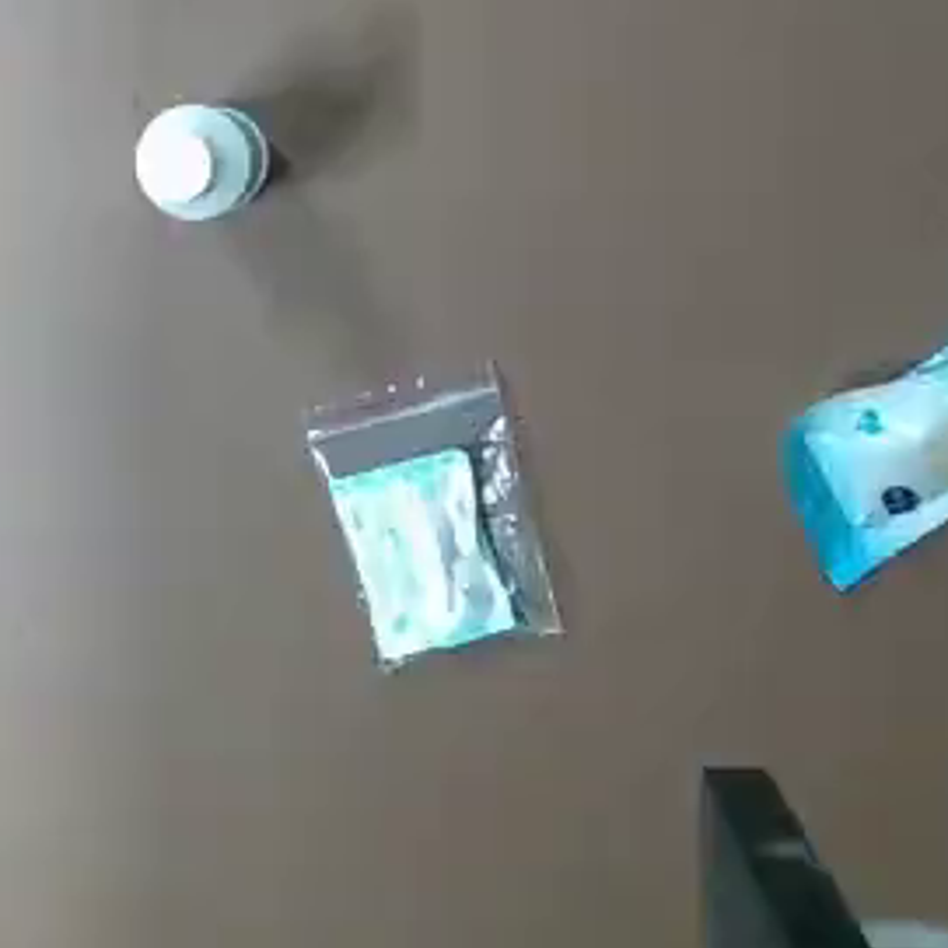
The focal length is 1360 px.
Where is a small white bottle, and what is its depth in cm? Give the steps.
Location: (201, 155)
Opposite edges: (202, 106), (202, 218)
Size in the image = 218 - 106 = 112 px
Actual size ≈ 4.4 cm
Depth = focal length · actual size / size in the image = 1360 · 4.4 / 112 = 53.4 cm
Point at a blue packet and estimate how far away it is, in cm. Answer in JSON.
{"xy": [886, 460], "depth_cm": 59.7}
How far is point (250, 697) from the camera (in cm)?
63.6
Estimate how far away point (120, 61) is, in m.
0.598
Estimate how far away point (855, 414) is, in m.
0.596
